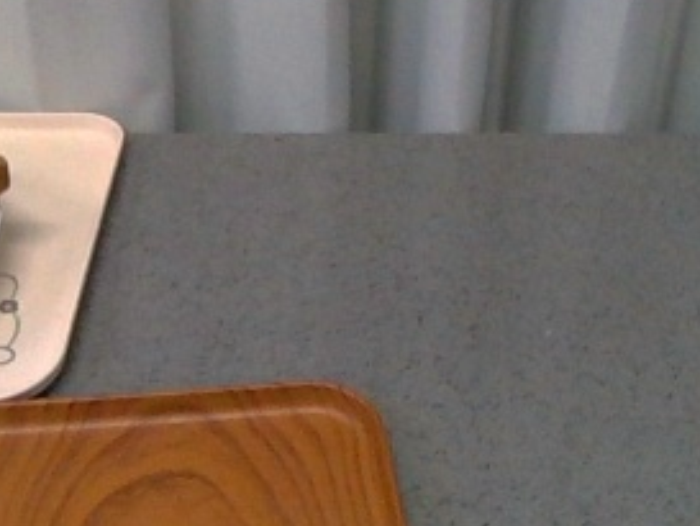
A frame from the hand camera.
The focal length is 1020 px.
40cm — is the point at (532, 263) closer than that to the camera? Return a boolean. -> False
the point at (196, 522) or the point at (537, 103) nearer to camera -> Going with the point at (196, 522).
Which one is more in the foreground, the point at (647, 496) or the point at (116, 137)? -> Pretty sure it's the point at (647, 496).
If I'm looking through this camera, how far away is the point at (165, 80)? -> About 67.9cm from the camera.
depth of the point at (370, 193) -> Approximately 64.4cm.
